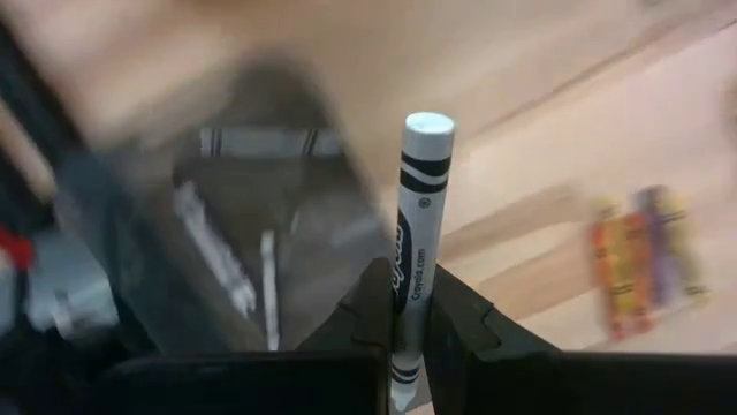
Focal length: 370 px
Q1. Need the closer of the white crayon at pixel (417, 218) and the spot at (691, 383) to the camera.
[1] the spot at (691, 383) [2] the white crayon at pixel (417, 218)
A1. 1

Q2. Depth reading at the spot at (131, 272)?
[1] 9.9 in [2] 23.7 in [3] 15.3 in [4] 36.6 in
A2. 1

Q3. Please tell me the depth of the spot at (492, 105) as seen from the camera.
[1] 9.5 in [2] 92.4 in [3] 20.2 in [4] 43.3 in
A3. 1

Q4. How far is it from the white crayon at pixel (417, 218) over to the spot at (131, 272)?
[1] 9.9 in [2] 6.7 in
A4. 1

